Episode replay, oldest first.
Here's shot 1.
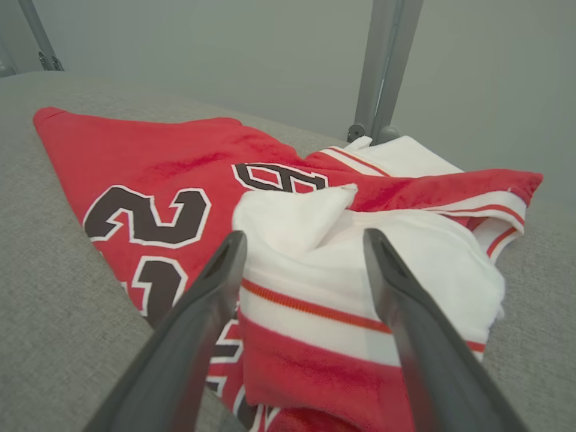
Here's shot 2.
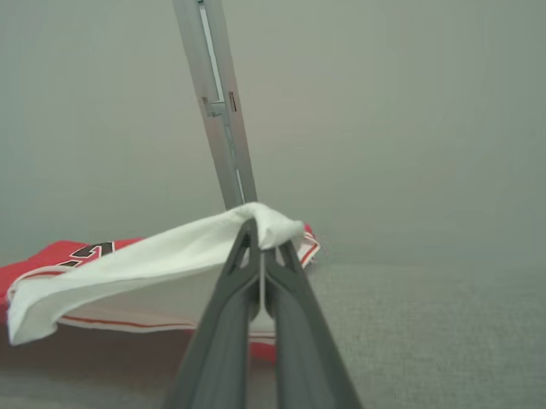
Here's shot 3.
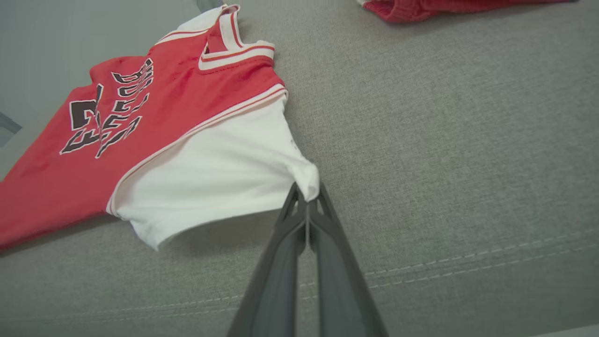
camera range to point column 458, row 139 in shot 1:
52.3 centimetres
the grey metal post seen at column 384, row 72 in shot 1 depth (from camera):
51.2 centimetres
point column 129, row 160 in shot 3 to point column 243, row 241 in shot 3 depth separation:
4.7 centimetres
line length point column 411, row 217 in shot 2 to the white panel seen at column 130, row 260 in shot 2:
57.5 centimetres
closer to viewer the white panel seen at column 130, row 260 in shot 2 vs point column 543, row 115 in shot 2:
the white panel seen at column 130, row 260 in shot 2
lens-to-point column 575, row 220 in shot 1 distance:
22.3 centimetres
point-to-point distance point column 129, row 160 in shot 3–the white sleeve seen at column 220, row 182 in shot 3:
10.2 centimetres
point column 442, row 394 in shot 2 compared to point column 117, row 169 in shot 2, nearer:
point column 442, row 394 in shot 2
